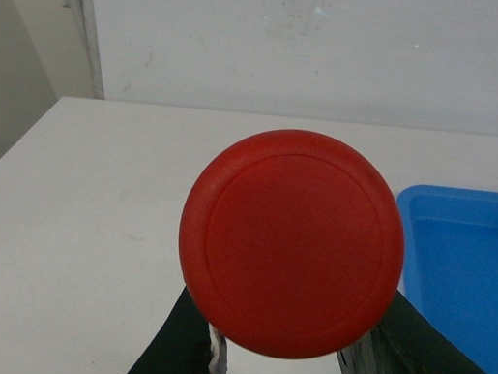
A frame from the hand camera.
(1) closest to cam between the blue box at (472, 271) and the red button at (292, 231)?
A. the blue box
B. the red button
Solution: B
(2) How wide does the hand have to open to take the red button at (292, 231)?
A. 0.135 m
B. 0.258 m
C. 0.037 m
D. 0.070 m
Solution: C
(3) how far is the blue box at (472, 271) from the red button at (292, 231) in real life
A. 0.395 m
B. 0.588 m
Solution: A
